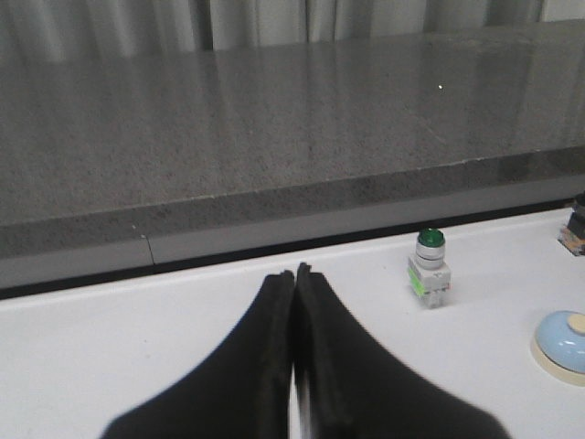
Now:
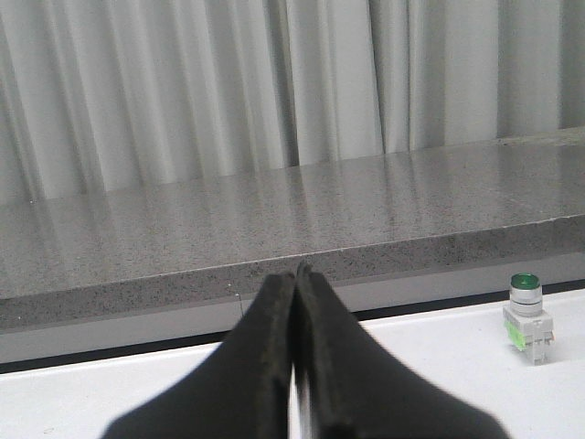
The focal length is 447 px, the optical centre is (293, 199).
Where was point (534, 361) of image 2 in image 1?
[430, 305]
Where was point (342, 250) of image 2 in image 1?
[257, 191]
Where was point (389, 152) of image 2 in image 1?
[313, 41]
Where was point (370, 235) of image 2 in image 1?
[287, 172]
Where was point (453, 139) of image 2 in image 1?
[380, 29]
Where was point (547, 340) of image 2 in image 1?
[443, 289]
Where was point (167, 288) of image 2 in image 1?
[61, 231]
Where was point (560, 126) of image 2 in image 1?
[485, 22]
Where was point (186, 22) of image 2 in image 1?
out of view
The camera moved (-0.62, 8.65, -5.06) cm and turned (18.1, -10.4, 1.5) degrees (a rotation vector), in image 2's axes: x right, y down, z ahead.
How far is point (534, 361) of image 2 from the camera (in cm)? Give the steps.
In image 1: (430, 305)
Lens distortion: small
Corrected for the turn = (430, 305) rotated by (-18.1, 10.4, -1.5) degrees = (560, 484)
Parallax in y = 484 - 361 = 123 px
Pixels from centre = 484 - 199 = 285 px
Depth = (focal length * move down - pixels from centre * move ahead) / parallax = (447 * 8.65 - 285 * (-5.06)) / 123 = (3866.55 - (-1442.1)) / 123 = 5308.65 / 123 = 43.2 cm
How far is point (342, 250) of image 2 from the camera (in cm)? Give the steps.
In image 1: (257, 191)
Lens distortion: small
Corrected for the turn = (257, 191) rotated by (-18.1, 10.4, -1.5) degrees = (341, 337)
Parallax in y = 337 - 250 = 87 px
Pixels from centre = 337 - 199 = 138 px
Depth = (focal length * move down - pixels from centre * move ahead) / parallax = (447 * 8.65 - 138 * (-5.06)) / 87 = (3866.55 - (-698.28)) / 87 = 4564.83 / 87 = 52.5 cm
